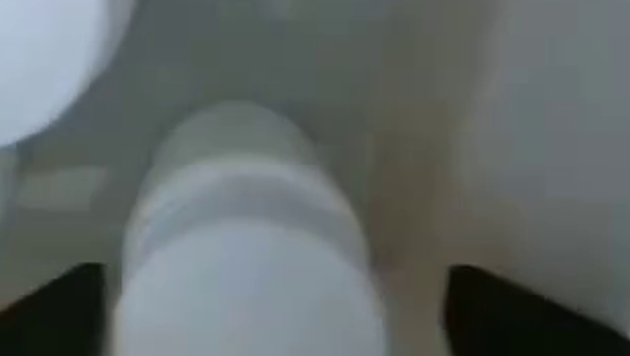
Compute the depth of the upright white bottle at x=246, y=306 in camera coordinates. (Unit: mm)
Maybe 80 millimetres.
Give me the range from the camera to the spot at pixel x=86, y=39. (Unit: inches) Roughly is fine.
Close to 3 inches.
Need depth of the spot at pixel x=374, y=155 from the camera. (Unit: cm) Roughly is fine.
That's 16 centimetres.
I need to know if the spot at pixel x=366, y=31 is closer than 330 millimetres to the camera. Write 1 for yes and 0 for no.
1
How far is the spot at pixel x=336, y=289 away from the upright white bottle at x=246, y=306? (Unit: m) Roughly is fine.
Just about 0.01 metres.
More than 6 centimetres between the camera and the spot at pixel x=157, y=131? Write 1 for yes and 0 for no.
1
